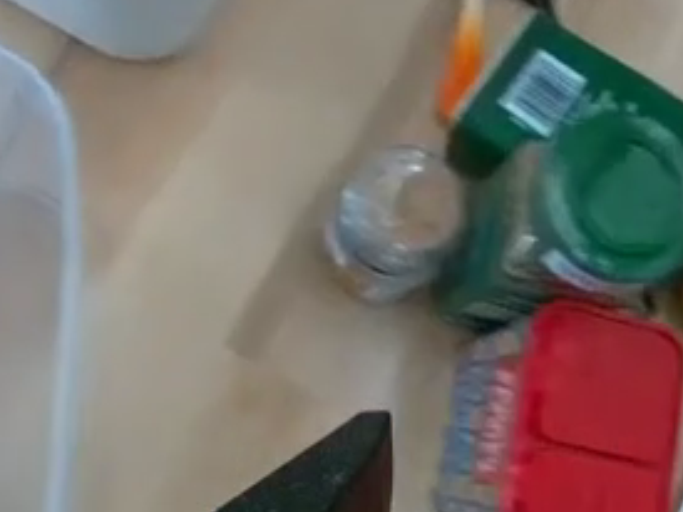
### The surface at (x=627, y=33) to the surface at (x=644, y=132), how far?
Estimated: 15.1 cm.

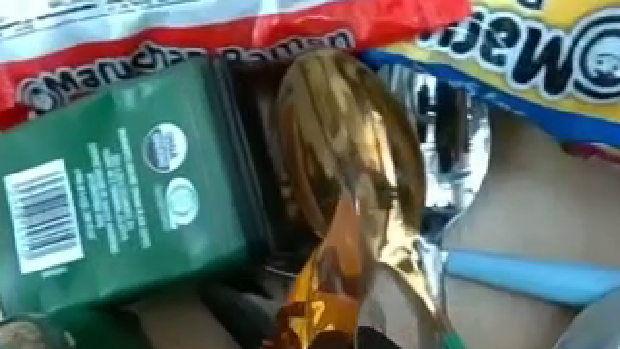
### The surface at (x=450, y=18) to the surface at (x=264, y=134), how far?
Estimated: 5.7 cm.

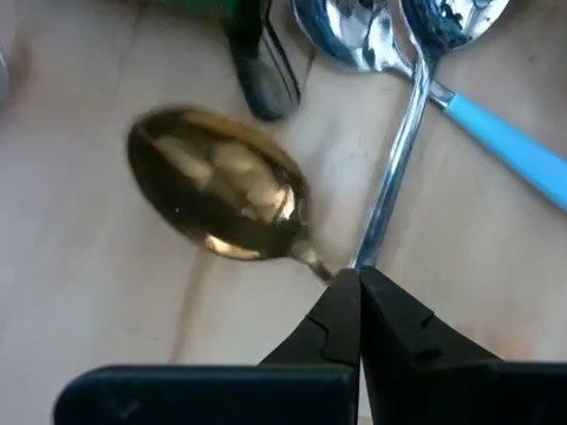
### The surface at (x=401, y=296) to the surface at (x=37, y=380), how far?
Estimated: 13.0 cm.

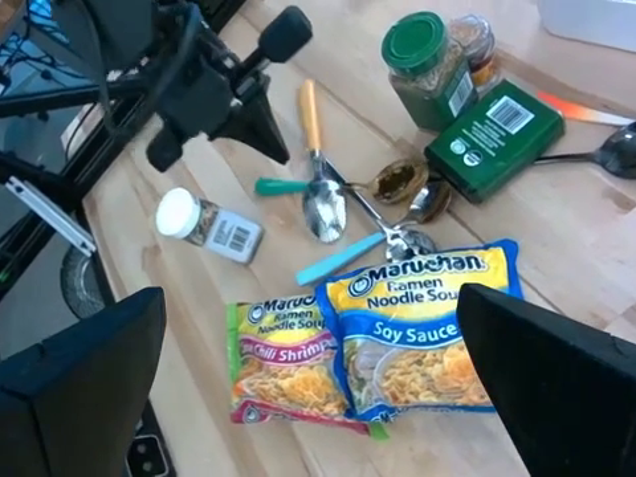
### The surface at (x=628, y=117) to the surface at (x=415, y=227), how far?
Estimated: 16.6 cm.

